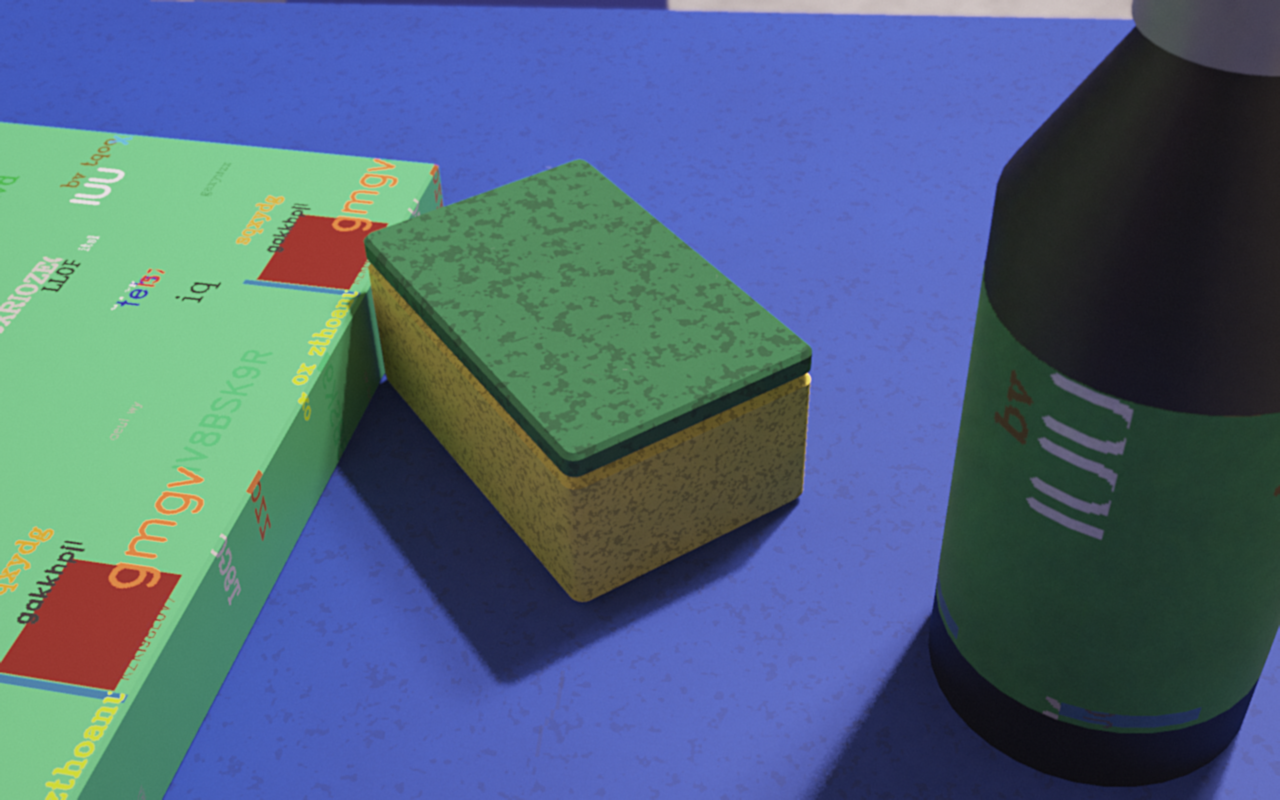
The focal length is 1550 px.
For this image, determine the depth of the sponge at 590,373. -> 29.1 cm
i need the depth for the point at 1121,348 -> 21.0 cm
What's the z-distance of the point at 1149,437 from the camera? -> 21.7 cm
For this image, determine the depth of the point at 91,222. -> 35.8 cm
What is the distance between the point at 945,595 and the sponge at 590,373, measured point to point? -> 7.6 cm
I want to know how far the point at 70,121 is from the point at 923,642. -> 29.3 cm
